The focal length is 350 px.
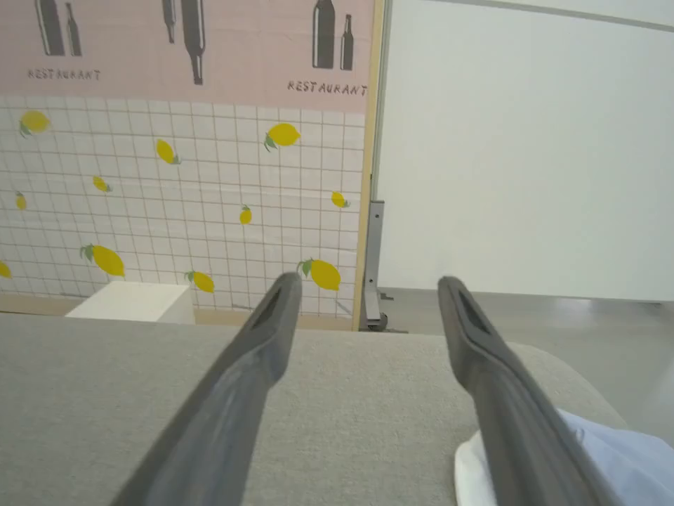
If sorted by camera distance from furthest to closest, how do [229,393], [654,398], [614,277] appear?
1. [614,277]
2. [654,398]
3. [229,393]

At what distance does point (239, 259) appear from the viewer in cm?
94.3

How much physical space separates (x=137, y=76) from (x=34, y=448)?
2.531 ft

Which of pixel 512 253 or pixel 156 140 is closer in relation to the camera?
pixel 156 140

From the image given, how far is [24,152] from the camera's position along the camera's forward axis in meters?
0.870

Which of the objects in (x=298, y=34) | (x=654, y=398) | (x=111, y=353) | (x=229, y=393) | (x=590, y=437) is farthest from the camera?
(x=654, y=398)

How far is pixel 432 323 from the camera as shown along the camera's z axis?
1.080 meters

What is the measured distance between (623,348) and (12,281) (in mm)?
1831

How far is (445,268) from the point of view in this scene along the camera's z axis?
109.4 centimetres

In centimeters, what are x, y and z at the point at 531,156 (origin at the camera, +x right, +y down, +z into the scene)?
(55.0, -27.2, 94.1)

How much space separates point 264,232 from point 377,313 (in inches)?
15.32

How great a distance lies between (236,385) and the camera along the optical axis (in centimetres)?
7.4

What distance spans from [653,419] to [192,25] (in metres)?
1.370

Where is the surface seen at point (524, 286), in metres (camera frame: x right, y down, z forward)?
(0.613, 0.110, 1.098)

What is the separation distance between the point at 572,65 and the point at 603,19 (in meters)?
0.123

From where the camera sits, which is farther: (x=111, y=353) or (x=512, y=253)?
(x=512, y=253)

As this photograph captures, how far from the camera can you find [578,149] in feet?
3.024

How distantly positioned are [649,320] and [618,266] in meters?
0.276

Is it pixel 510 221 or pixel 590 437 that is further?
pixel 510 221

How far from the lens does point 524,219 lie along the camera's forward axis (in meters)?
1.013

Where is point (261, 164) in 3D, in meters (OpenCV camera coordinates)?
(-0.177, -0.212, 0.839)

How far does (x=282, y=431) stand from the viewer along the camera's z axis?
30.3 centimetres

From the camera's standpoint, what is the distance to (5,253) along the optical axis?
995 millimetres
